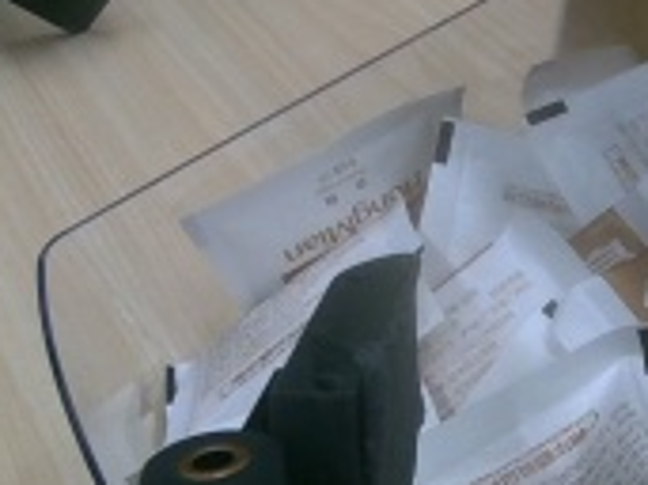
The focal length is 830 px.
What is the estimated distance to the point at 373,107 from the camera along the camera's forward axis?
0.180 meters

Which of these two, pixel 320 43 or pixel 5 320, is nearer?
pixel 5 320

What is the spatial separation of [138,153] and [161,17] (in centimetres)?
7.1

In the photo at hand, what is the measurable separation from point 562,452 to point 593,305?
0.029 metres

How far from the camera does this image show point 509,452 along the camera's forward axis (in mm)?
136

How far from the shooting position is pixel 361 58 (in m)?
0.297

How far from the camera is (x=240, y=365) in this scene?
17.5cm

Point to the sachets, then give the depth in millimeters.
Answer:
(547,471), 132 millimeters

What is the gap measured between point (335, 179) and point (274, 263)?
0.023 meters

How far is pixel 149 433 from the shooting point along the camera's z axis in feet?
0.640

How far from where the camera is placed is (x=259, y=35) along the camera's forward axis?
0.309 meters

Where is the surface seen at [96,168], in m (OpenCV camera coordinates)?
(-0.066, -0.022, 0.269)

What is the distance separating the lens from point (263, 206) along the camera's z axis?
0.598 ft

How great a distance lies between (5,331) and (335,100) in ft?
0.370

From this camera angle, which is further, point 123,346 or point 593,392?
point 123,346

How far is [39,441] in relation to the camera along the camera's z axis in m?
0.208

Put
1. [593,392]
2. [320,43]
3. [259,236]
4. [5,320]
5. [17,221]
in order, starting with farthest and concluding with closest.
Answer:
[320,43] → [17,221] → [5,320] → [259,236] → [593,392]

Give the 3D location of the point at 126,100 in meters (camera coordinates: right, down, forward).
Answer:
(-0.062, -0.046, 0.289)
